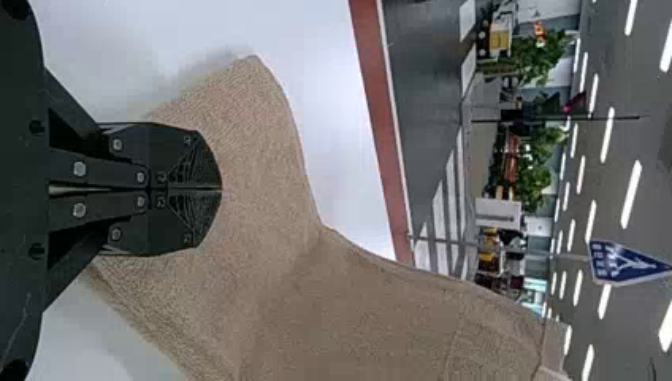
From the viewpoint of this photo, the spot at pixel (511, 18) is 7789 millimetres away.
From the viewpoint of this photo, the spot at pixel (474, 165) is 7580 millimetres away.
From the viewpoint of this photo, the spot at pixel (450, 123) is 5456 millimetres away.
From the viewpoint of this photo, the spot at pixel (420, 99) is 3910 millimetres away.
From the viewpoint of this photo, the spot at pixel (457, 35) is 5591 millimetres away.
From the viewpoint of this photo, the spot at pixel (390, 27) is 2970 millimetres away.
